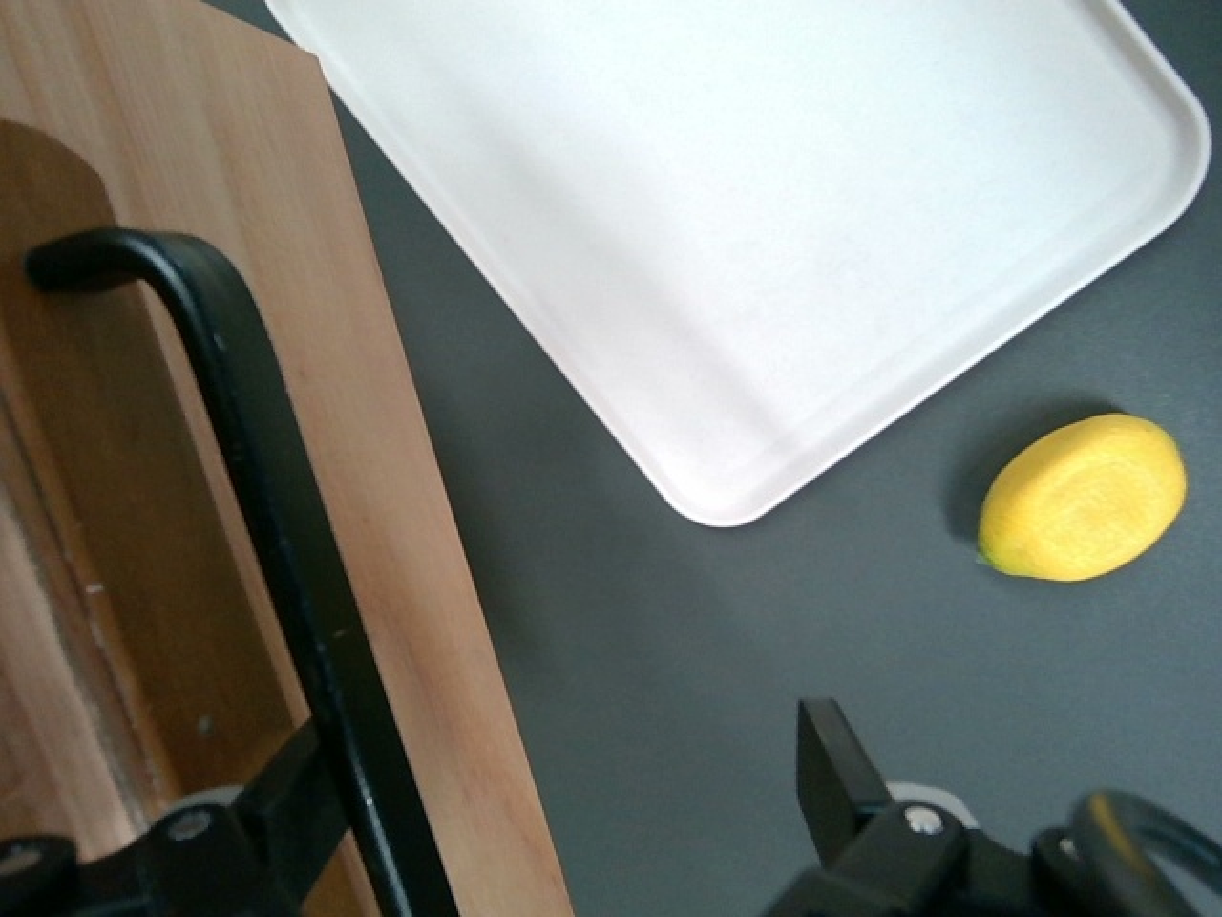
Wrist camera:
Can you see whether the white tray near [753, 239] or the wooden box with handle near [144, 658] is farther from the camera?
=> white tray
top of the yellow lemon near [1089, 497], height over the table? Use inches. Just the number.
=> 1.7
